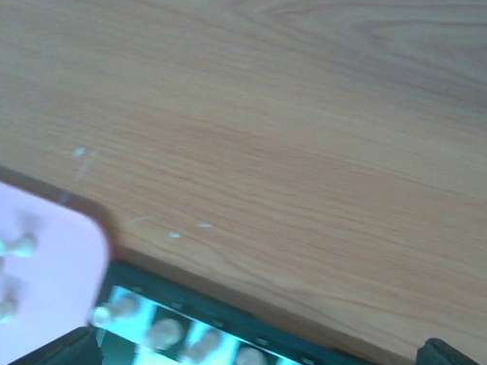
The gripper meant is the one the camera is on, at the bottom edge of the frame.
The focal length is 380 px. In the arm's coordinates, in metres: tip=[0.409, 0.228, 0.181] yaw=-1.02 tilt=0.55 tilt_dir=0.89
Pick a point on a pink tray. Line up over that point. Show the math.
Pink tray: at (54, 284)
Going straight down, the gripper lands at: (311, 287)
Gap right in the picture ≈ -0.200 m
Gap up in the picture ≈ -0.005 m
Picture right, in the arm's axes = (cos(yaw), sin(yaw)) = (cos(-1.02), sin(-1.02)) = (0.523, -0.852)
Picture up, in the arm's axes = (-sin(yaw), cos(yaw)) = (0.852, 0.523)
Move = gap right × picture right + gap up × picture up = -0.200 × (0.523, -0.852) + (-0.005) × (0.852, 0.523) = (-0.109, 0.168) m
Target = tip + move = (0.409, 0.228) + (-0.109, 0.168) = (0.300, 0.396) m
Length of the move = √((-0.109)² + 0.168²) = 0.200 m
Lined up to begin with (within 0.02 m)? 0.200 ≥ 0.02, so no
